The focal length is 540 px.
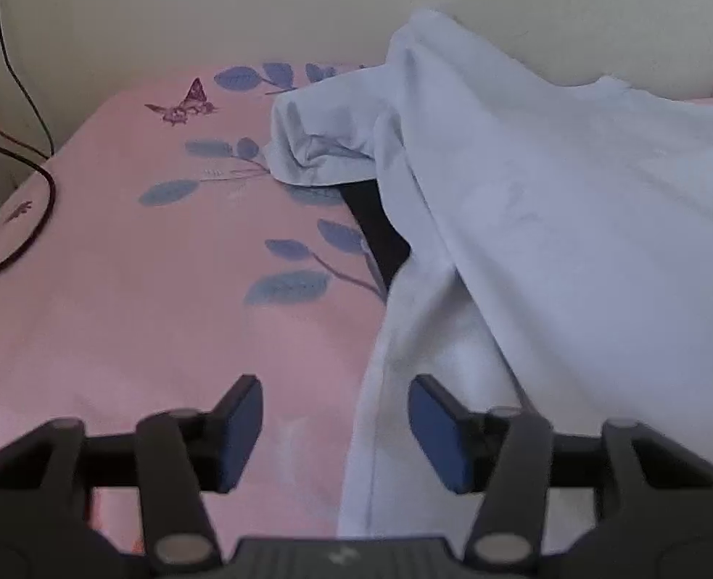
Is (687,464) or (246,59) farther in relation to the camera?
(246,59)

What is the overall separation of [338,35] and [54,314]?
37.2cm

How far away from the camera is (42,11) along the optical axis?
1.489ft

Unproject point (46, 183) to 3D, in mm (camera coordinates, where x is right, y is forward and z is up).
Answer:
(-259, 395, 86)

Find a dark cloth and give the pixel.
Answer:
(380,235)

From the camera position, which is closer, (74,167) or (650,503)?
(650,503)

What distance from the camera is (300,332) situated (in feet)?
0.916

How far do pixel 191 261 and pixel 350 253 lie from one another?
0.321 feet

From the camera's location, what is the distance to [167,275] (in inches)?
12.39

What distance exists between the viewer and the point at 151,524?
0.064 meters

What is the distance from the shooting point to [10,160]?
1.660ft

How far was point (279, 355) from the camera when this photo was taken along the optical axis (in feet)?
0.880

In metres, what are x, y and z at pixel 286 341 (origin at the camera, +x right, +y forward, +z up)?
(-0.036, 0.275, -0.027)

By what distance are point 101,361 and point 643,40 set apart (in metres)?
0.575

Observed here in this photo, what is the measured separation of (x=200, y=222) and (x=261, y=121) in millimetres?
146

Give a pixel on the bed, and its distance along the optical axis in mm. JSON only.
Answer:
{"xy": [126, 286], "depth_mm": 307}

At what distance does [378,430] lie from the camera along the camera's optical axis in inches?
9.04

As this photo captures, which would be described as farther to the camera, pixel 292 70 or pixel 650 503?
pixel 292 70

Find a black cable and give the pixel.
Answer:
(29, 242)

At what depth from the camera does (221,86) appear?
1.662 ft

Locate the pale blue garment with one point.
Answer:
(605, 257)
